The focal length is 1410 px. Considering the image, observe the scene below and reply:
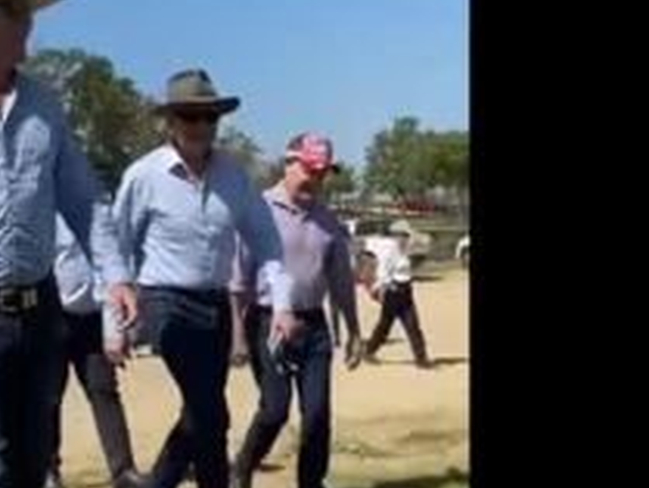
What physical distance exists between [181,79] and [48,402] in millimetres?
1857

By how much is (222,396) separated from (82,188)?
1.20 m

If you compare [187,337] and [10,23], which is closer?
[10,23]

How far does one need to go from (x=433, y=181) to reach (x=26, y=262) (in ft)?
107

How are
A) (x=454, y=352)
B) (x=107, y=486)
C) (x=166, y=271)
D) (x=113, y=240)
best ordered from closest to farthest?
(x=113, y=240) → (x=166, y=271) → (x=107, y=486) → (x=454, y=352)

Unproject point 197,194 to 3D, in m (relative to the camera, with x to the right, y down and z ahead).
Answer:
(-0.40, -0.16, 4.49)

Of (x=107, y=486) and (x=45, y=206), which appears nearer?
(x=45, y=206)

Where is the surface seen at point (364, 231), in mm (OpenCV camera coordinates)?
(350, -107, 12530)

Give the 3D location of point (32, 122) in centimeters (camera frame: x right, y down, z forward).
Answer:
(-63, -27, 304)

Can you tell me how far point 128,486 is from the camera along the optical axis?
536cm

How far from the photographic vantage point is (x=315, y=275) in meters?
5.28

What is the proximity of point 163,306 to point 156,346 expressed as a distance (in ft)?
0.49

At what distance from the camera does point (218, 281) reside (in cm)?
439

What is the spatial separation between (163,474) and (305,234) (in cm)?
110

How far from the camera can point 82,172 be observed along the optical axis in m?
3.29

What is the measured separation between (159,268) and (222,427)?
1.73 feet

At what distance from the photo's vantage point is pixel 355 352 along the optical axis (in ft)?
30.4

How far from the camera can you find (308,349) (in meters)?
5.16

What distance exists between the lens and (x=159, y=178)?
454 centimetres

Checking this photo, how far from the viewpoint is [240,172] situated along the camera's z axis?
470 cm

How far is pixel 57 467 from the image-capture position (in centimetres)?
539

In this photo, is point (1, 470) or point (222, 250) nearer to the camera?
point (1, 470)

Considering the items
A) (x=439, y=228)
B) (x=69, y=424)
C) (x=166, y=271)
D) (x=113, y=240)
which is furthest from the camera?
(x=439, y=228)
